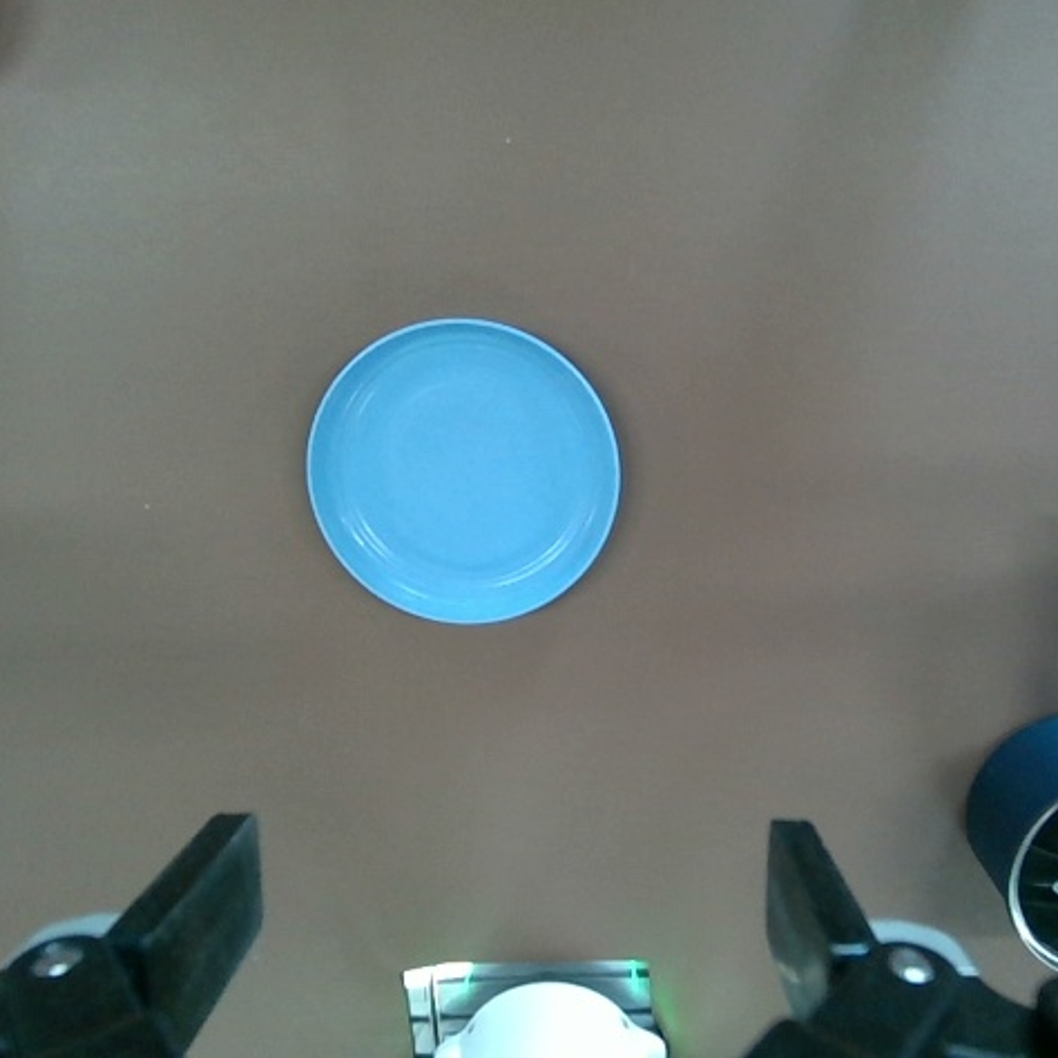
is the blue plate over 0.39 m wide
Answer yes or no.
no
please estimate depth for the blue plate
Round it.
0.57 m or so.
